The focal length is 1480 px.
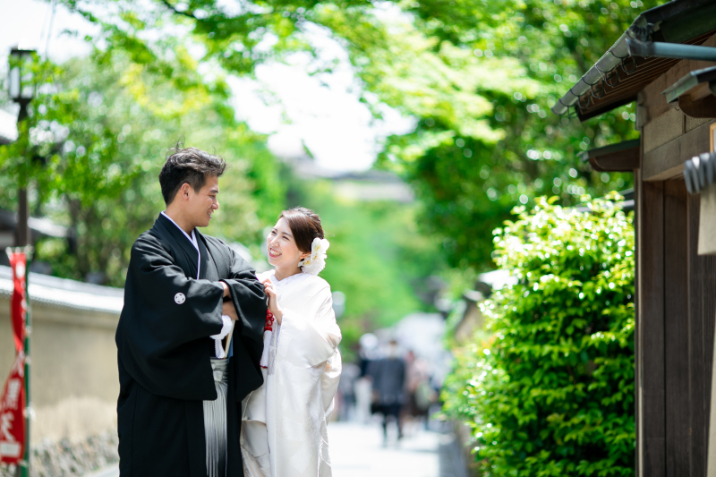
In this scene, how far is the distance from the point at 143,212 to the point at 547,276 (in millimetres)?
22018

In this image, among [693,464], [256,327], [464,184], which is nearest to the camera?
[256,327]

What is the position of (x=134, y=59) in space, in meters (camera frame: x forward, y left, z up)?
(16.25, 2.46, 1.97)

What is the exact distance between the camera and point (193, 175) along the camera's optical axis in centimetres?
704

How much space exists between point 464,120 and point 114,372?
19.8 ft

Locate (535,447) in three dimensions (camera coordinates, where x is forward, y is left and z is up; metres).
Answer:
(10.39, -1.25, -1.47)

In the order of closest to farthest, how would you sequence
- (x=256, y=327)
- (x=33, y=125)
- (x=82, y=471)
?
(x=256, y=327)
(x=33, y=125)
(x=82, y=471)

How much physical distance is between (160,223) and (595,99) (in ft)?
11.5

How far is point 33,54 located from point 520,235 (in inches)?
176

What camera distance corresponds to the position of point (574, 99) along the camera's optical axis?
844cm

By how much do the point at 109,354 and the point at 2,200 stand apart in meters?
9.05

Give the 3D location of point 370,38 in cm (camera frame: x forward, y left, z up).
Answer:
(1666, -15, 225)

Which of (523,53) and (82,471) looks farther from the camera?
(523,53)

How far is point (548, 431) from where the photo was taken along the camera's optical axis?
10.2 m

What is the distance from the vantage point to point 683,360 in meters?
8.59

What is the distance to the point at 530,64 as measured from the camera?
72.8ft

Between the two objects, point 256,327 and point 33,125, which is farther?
point 33,125

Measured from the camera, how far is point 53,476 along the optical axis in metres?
15.0

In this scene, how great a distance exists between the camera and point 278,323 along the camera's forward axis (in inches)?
297

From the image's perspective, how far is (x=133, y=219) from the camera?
31.3 metres

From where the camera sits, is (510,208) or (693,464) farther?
(510,208)

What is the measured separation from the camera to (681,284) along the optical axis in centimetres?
866

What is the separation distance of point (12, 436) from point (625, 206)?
5235mm
